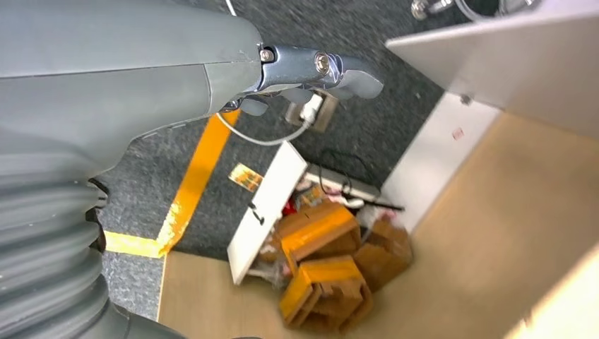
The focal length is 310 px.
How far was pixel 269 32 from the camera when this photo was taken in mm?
707

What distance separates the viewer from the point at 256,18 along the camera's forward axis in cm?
68.4
